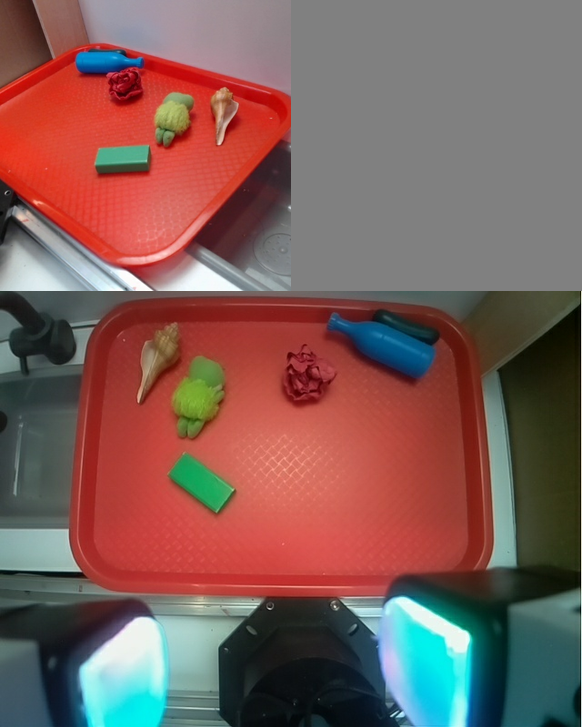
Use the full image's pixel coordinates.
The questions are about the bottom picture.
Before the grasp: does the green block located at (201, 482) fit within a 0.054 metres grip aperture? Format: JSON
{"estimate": true}

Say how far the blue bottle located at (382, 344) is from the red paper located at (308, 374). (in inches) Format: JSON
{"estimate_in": 3.2}

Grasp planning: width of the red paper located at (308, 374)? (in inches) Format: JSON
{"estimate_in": 1.9}

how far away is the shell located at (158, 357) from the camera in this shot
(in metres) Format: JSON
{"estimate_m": 0.292}

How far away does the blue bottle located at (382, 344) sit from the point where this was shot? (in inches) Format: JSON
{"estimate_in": 11.5}

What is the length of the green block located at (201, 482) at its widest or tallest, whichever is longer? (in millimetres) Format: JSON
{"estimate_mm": 65}

